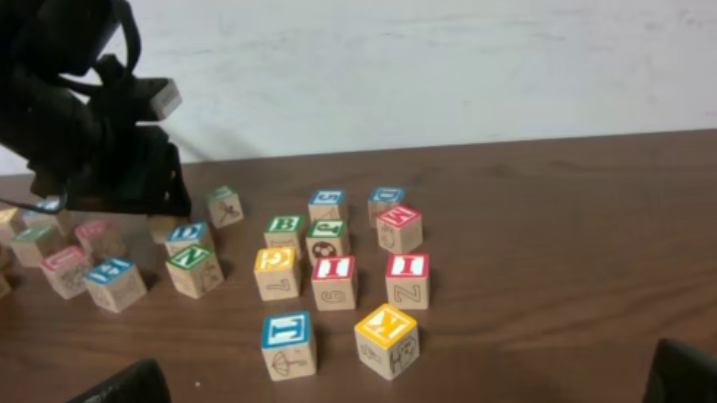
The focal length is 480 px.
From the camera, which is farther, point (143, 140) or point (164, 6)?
point (164, 6)

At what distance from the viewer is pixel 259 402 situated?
0.30 meters

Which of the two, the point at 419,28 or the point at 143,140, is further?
the point at 419,28

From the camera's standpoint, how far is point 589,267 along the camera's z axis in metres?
0.37

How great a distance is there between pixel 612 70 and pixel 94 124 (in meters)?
0.55

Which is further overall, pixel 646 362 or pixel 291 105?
pixel 291 105

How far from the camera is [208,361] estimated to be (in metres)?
0.34

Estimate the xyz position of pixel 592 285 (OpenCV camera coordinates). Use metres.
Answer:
(0.182, 0.065, 0.352)

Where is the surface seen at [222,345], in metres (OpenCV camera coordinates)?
(-0.097, 0.105, 0.348)

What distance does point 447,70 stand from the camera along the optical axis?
576 millimetres

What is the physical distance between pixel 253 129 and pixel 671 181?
0.50 m

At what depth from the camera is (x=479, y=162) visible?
0.56 metres

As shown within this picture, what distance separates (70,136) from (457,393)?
310 mm

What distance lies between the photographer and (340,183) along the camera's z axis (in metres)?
0.56

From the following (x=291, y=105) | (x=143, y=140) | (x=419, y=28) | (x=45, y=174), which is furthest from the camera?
(x=291, y=105)

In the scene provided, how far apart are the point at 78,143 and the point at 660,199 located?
1.666 ft

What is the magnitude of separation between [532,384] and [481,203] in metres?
0.23

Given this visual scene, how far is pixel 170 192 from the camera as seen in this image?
1.470 ft

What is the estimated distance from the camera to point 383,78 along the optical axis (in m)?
0.59

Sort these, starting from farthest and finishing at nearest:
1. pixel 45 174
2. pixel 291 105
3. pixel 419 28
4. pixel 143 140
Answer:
pixel 291 105 → pixel 419 28 → pixel 143 140 → pixel 45 174

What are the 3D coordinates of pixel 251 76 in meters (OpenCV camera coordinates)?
(-0.128, -0.152, 0.599)

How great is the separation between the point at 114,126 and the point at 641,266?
1.414 feet

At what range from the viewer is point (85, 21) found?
0.33 metres
